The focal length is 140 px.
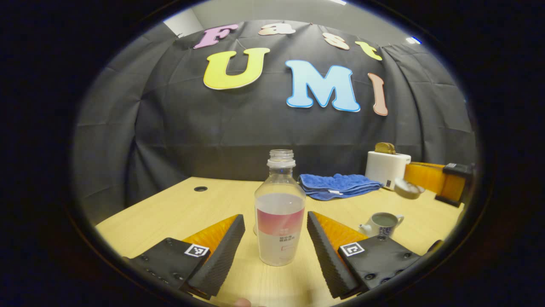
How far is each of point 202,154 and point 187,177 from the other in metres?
0.176

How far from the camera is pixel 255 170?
0.598 meters

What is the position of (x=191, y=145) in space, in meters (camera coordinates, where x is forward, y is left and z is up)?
(0.583, 0.397, 0.057)

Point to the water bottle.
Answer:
(279,215)

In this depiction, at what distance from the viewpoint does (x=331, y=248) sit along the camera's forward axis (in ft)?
0.249

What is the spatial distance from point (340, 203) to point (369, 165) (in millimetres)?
348

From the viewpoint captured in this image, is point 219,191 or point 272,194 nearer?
point 272,194

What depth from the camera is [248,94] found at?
56.7cm

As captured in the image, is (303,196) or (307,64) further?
(307,64)

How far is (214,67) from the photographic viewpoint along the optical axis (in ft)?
1.808

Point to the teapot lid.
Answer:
[406, 188]

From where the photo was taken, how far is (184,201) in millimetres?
365

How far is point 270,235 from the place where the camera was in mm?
133

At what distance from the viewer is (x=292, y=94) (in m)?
0.565

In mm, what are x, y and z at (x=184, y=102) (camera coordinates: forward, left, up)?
(563, 470, 320)

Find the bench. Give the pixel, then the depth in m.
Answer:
(170,209), 0.296 m

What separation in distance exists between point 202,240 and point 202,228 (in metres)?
0.213

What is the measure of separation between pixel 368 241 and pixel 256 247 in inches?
8.21

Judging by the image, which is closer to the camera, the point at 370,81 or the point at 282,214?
the point at 282,214

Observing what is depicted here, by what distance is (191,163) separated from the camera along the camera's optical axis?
0.593m
